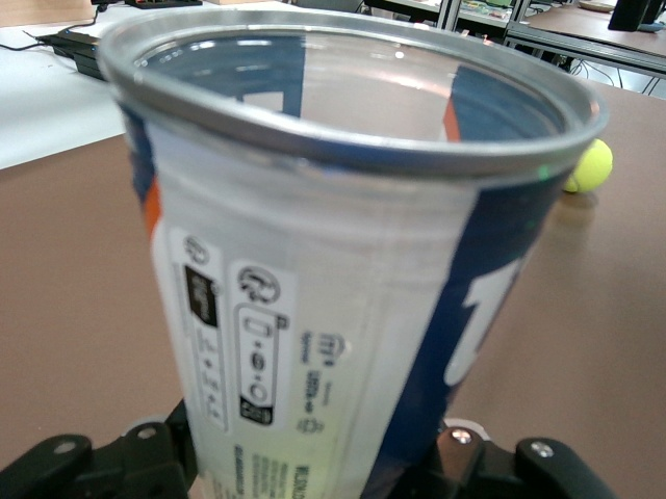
Move the jaws to point at the can: how far each way in metres? Format: JSON Use signs: + is right and up.
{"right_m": 0.012, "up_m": 0.082}
